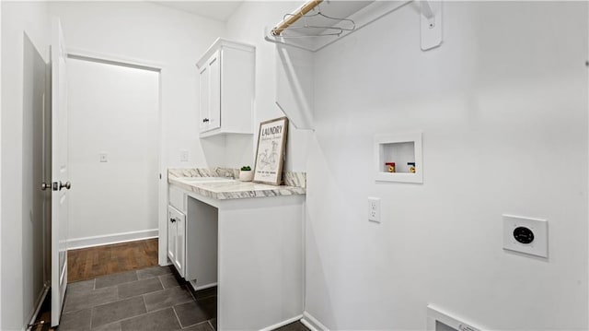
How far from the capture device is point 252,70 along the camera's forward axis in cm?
256

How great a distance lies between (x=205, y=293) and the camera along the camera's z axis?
2258 millimetres

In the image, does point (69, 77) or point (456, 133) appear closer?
point (456, 133)

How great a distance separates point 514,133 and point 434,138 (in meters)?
0.27

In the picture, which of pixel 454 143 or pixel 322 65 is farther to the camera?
pixel 322 65

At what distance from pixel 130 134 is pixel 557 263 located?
4.26m

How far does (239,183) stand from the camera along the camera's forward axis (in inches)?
89.6

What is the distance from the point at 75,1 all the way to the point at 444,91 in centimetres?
316

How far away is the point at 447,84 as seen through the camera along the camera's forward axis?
1.10 meters

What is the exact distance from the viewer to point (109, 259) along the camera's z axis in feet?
10.1

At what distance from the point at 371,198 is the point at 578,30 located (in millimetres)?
906

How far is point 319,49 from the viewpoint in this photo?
1.76m

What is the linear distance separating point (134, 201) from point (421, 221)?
377 cm

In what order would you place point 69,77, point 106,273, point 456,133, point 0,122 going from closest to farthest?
point 456,133 → point 0,122 → point 106,273 → point 69,77

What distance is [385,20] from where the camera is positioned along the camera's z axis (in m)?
1.34

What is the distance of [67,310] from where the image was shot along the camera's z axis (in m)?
2.01

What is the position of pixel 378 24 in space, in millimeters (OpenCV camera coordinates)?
(394, -659, 1371)

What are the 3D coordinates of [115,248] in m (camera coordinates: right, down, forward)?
(-2.13, 0.98, 3.48)

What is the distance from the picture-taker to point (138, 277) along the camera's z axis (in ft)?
8.43

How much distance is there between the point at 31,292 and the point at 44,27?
1.94m

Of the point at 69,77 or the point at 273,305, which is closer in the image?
the point at 273,305

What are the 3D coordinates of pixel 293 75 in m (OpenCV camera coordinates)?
(-0.01, -0.54, 1.76)

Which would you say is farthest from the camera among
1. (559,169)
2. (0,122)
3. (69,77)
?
(69,77)
